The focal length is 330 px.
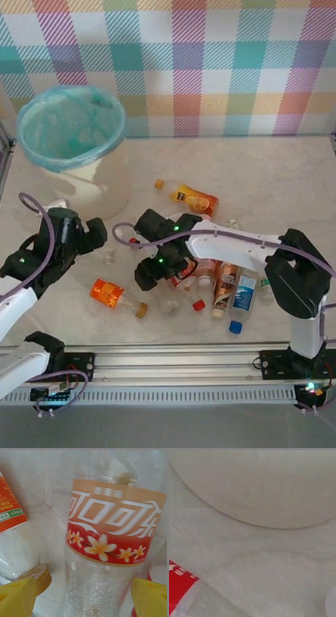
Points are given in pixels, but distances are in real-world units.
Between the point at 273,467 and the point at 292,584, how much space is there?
0.12 m

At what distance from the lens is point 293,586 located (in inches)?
11.16

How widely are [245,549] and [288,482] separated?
0.288 ft

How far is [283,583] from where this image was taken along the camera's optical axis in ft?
0.93

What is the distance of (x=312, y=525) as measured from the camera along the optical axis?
306 millimetres

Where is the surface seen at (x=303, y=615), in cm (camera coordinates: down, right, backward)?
(7.0, 4.3, -27.4)

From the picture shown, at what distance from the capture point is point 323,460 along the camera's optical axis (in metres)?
0.20

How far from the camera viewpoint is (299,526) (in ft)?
0.98

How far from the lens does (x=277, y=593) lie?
10.96 inches

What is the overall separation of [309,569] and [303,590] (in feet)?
0.07

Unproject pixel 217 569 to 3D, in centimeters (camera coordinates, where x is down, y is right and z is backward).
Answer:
(3.1, -2.9, -27.9)

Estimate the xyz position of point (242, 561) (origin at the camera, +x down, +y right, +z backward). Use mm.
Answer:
(24, -8, -285)

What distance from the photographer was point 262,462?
20.9cm

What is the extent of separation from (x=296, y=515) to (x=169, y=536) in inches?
4.25

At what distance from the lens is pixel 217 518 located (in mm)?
299

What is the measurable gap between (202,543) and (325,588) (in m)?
0.12

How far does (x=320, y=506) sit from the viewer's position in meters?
0.27

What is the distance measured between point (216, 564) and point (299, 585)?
0.07 m
